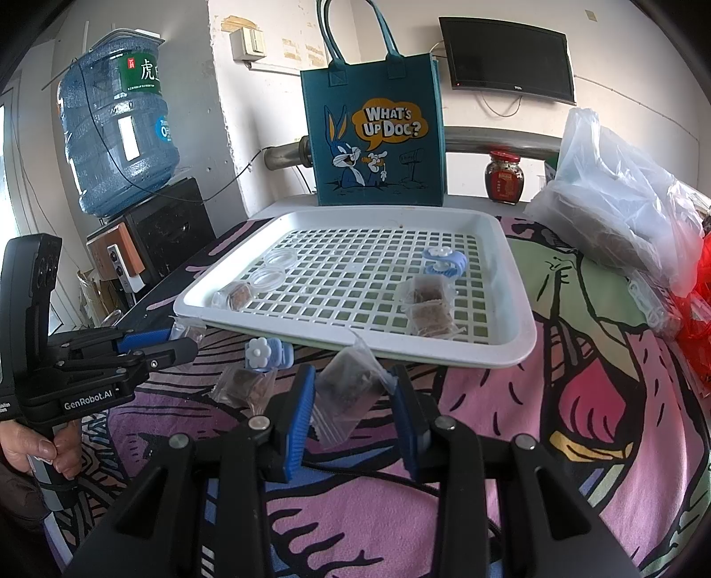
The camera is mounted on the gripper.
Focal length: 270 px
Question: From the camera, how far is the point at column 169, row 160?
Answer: 41.5cm

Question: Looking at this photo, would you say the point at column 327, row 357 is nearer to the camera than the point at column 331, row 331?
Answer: No

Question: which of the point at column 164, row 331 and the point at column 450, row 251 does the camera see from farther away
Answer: The point at column 450, row 251

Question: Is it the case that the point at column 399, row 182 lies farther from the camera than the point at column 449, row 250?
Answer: Yes

